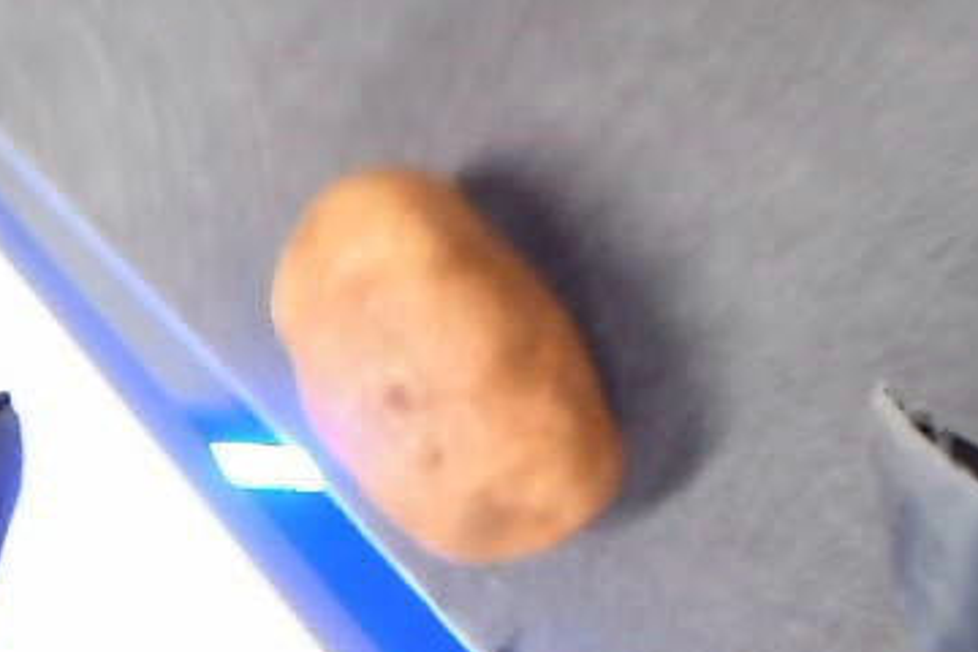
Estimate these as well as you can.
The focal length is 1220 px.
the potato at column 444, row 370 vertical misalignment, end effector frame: down by 6 centimeters
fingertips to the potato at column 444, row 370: 13 centimeters
